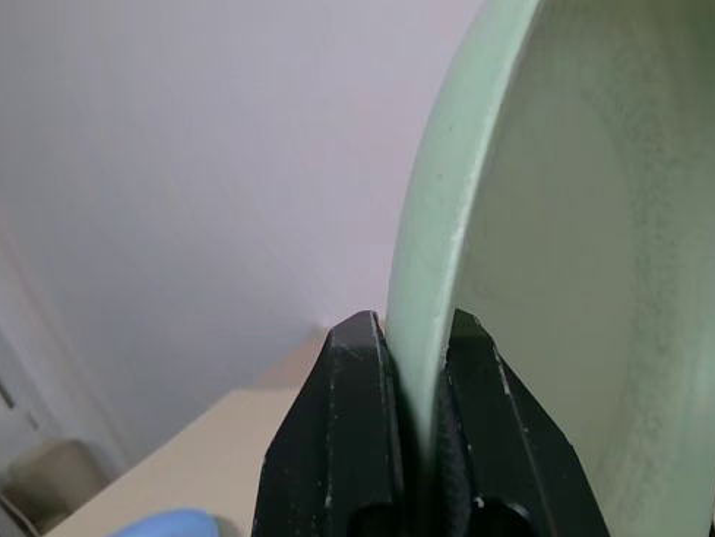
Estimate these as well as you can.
The camera's distance to the spot at pixel (671, 461) comes out to 7.2 inches.
The spot at pixel (544, 414) and the spot at pixel (667, 427) sit about 5.9 inches from each other.
The estimated depth of the spot at pixel (544, 414) from the camera is 2.6 inches.
